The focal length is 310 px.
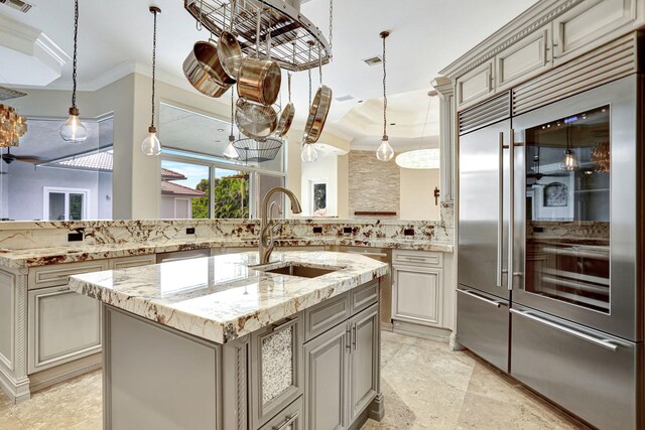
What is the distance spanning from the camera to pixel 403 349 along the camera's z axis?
2842mm

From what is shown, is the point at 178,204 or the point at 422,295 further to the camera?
the point at 178,204

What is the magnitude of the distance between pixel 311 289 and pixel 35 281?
2.07m

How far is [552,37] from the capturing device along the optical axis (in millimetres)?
1920

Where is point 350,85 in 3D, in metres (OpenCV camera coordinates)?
(0.39, -1.83, 4.40)

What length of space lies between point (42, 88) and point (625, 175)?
241 inches

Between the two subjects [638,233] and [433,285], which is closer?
[638,233]

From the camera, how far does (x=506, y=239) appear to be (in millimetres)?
2250

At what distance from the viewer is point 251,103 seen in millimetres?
1832

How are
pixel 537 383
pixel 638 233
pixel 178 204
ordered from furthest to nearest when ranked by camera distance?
1. pixel 178 204
2. pixel 537 383
3. pixel 638 233

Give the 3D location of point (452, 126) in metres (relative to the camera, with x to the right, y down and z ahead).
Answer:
(1.28, -0.87, 3.09)

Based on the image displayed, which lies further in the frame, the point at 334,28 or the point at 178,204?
the point at 178,204

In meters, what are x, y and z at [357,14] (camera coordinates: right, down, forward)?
(0.31, -1.78, 2.78)

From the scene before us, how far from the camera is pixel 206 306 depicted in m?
0.97

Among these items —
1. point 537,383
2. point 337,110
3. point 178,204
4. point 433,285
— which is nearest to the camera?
point 537,383

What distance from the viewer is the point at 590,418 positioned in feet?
5.58

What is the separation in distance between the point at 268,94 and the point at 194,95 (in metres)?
3.49

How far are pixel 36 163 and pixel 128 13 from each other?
4148 millimetres

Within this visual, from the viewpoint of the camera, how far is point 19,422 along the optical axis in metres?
1.82

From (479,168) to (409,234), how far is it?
3.97 ft

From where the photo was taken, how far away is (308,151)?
371 cm

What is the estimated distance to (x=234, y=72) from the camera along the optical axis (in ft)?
5.01

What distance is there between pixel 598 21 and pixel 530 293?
1624mm
